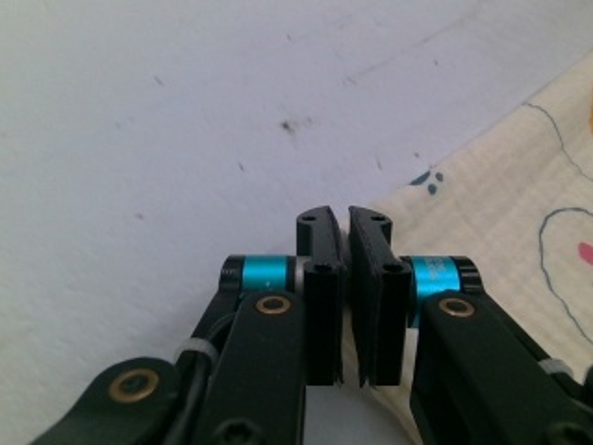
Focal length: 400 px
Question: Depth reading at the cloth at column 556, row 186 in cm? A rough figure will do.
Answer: ~15 cm.

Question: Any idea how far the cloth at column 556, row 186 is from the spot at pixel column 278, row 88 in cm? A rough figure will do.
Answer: ~12 cm.

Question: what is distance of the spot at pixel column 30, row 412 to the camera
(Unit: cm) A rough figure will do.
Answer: ~10 cm.

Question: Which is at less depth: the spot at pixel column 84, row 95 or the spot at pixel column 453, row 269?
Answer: The spot at pixel column 453, row 269.

